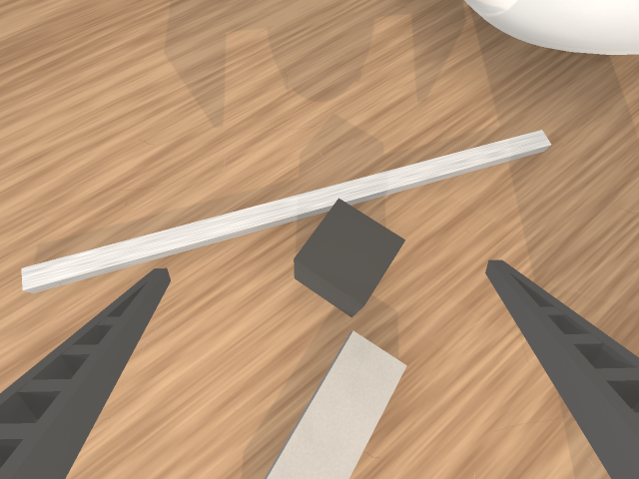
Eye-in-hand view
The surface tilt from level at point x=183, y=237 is 0°.
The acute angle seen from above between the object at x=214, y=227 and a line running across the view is 18°.
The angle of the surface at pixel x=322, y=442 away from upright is 90°.
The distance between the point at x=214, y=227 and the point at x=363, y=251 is 7.0 cm.
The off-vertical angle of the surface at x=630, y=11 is 15°.
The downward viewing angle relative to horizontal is 70°.
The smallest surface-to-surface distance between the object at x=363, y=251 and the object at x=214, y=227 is 0.8 cm.
